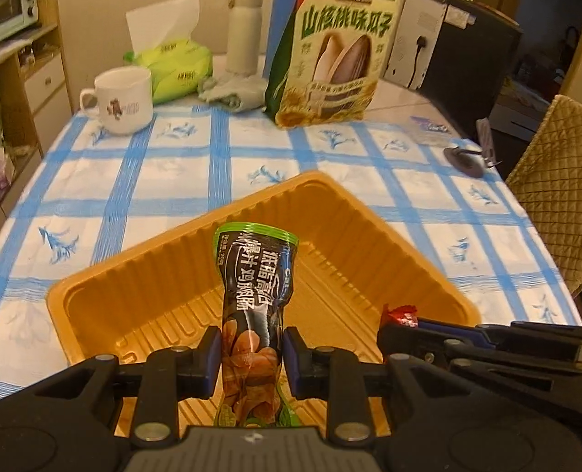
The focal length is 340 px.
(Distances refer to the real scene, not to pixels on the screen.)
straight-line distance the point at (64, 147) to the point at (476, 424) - 21 inches
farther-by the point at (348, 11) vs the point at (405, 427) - 13 inches
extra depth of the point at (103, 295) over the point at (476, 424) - 6 inches
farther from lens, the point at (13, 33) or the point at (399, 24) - The point at (399, 24)
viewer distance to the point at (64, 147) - 16 inches
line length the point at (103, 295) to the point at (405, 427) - 9 inches
